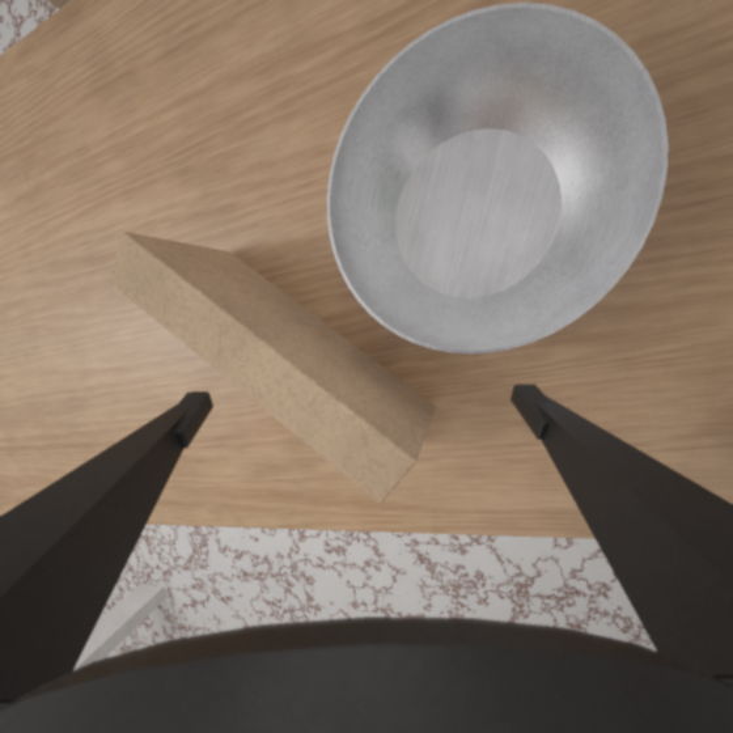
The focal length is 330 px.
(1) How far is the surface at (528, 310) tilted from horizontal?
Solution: 53 degrees
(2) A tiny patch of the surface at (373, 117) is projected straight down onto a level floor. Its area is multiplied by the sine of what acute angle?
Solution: 20 degrees
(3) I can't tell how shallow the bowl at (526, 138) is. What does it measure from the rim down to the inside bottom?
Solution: 52 mm
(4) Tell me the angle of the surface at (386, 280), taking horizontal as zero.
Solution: 51 degrees
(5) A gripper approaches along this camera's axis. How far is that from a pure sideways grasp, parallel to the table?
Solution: 69 degrees
